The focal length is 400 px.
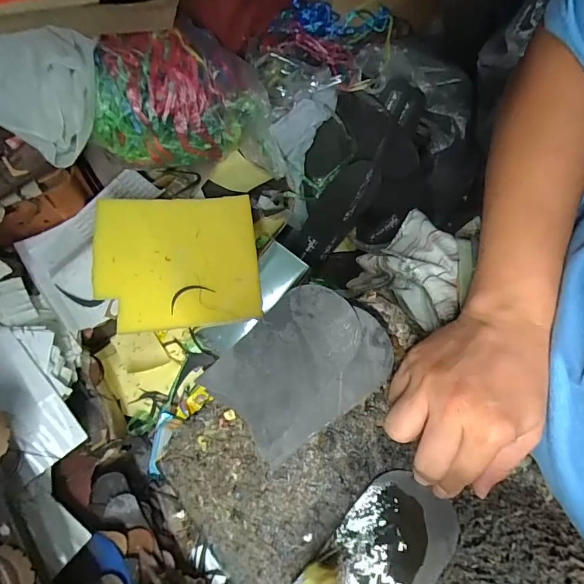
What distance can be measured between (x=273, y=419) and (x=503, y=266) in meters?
0.205

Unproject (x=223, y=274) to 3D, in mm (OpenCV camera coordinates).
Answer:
(-117, -30, 689)

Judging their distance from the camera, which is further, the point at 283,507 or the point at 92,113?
the point at 92,113

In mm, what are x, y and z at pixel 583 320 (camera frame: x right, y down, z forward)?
(187, 18, 256)

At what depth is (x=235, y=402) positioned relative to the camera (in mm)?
319

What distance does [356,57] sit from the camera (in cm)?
80.1

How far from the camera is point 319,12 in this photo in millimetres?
733

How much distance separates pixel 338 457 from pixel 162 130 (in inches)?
22.30

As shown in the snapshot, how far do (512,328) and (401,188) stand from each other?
620 millimetres

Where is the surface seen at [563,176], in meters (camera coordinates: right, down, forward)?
(0.186, -0.079, 0.273)

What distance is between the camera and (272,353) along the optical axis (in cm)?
31.9

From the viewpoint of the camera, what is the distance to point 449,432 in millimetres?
253

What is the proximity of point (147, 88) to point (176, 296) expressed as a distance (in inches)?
12.90

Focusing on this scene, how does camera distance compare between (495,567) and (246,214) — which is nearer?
(495,567)

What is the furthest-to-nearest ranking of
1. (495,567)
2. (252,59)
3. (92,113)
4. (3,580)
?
(252,59), (92,113), (3,580), (495,567)

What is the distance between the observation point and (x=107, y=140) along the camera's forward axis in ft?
2.084

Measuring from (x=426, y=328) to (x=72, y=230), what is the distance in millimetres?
703

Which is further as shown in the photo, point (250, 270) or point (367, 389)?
point (250, 270)

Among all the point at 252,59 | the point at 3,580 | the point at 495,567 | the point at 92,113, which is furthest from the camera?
the point at 252,59

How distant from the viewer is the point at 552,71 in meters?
0.279

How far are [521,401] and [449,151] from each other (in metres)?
0.666

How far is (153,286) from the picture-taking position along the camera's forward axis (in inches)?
26.82

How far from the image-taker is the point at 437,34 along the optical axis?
103.3 cm
